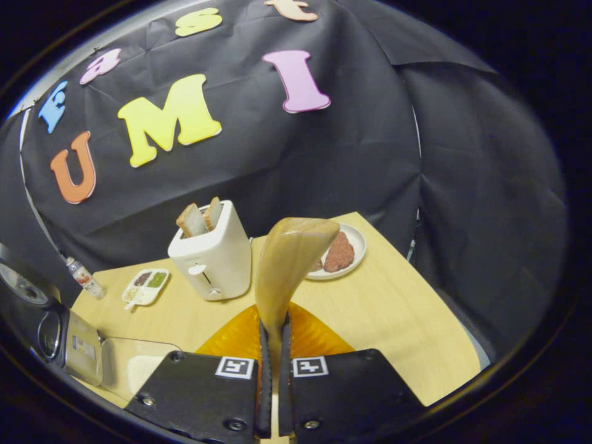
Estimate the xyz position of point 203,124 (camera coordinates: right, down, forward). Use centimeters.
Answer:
(-28.3, -35.7, 51.3)

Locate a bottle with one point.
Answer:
(84,277)

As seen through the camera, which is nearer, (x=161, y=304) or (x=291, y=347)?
(x=291, y=347)

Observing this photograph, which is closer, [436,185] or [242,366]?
[242,366]

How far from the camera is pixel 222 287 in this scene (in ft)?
1.14

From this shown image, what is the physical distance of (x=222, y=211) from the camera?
41.9 cm

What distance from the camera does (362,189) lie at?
724 mm

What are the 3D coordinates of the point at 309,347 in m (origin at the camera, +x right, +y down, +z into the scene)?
(0.009, 0.071, 0.082)

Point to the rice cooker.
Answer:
(37, 295)

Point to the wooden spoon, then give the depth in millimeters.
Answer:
(290,259), 87 millimeters

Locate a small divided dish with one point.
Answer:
[145, 286]

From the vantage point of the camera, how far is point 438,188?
0.64 m

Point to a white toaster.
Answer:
(213, 254)

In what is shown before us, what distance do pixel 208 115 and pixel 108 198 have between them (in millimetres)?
512

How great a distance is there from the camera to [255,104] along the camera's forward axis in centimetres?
51.8

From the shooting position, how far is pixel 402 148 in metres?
0.67

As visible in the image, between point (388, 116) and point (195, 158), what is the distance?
2.366ft

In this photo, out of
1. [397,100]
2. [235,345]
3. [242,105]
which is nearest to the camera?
[235,345]

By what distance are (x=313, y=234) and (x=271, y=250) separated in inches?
0.79

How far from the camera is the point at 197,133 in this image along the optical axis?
1.703ft

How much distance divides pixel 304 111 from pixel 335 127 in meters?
0.12

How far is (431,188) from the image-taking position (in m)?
0.68

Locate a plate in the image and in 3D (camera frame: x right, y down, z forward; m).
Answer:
[353, 242], at (0.138, 0.053, 0.457)
